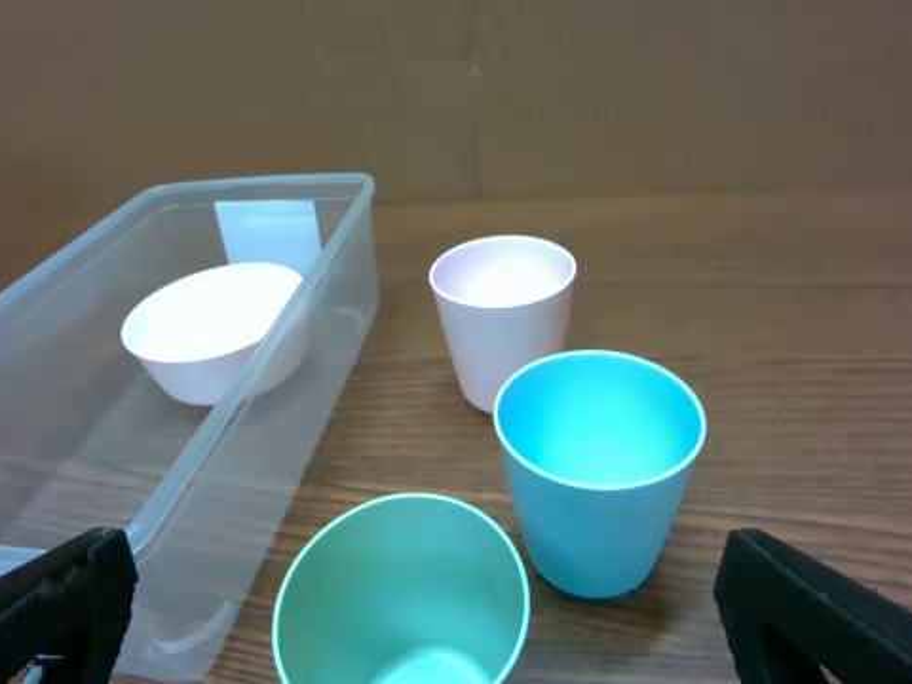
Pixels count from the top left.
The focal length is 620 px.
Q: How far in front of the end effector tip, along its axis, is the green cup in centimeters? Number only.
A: 9.6
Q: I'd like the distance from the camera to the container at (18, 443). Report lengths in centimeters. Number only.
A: 34.8
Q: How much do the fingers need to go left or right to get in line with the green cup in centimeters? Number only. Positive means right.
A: -0.5
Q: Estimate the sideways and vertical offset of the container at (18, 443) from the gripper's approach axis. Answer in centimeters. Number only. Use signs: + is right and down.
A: (-22.8, 12.7)
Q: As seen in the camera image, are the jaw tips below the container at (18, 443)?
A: yes
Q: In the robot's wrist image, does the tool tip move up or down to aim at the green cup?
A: down
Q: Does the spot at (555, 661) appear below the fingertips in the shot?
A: yes
